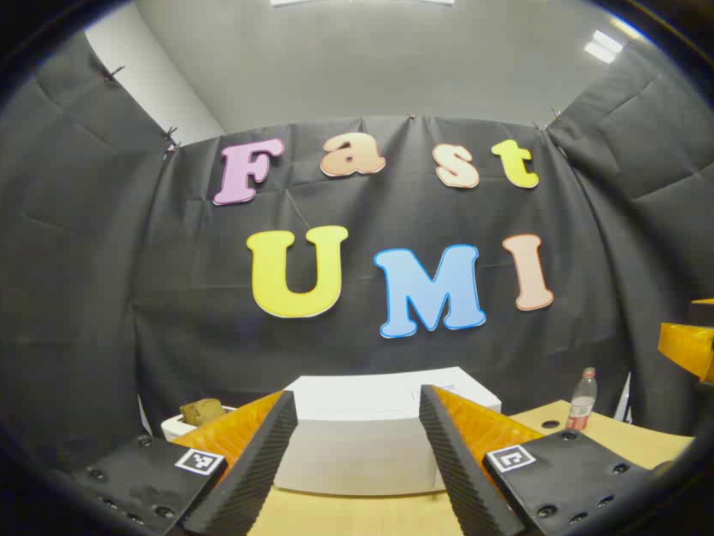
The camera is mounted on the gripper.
As far as I can tell, point (212, 360) is 78.4cm from the camera.
As far as I can tell, point (167, 145) is 105.4cm from the camera.
As far as I can tell, point (382, 132) is 110.8cm from the camera.
As far as I can tell, point (560, 282) is 83.9cm from the camera.
As far as I can tell, point (374, 240) is 93.8cm from the camera.
